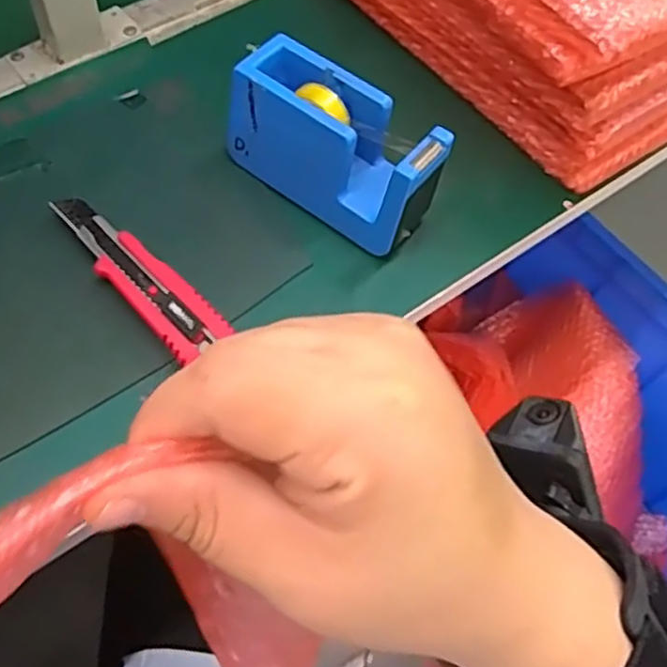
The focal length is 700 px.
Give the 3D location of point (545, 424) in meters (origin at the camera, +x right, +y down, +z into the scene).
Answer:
(0.072, 0.030, 0.260)

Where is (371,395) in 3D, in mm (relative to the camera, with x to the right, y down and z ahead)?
(7, 12, 154)

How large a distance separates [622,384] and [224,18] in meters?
0.70

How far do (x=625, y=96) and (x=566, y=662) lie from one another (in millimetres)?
336

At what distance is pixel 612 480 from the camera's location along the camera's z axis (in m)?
0.99

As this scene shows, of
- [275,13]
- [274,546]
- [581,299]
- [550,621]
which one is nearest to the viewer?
[274,546]

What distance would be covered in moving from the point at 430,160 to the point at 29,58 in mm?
316

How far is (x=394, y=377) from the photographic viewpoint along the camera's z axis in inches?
6.17

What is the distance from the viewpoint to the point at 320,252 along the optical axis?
432mm

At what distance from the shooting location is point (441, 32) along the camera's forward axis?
48.5 centimetres

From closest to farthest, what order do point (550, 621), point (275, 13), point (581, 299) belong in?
point (550, 621) → point (275, 13) → point (581, 299)

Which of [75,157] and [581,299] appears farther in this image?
[581,299]

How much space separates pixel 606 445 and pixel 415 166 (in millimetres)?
704

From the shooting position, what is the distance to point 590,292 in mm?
999

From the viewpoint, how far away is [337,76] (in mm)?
400

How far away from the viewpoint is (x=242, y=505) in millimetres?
164

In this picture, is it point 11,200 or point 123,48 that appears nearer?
point 11,200

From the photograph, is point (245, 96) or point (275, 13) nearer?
point (245, 96)

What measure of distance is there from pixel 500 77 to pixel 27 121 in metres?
0.33

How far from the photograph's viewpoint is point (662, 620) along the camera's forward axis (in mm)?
218

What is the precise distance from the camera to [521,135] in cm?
48.5

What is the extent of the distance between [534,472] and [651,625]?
54 millimetres

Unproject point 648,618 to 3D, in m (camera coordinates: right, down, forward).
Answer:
(0.084, 0.075, 0.212)
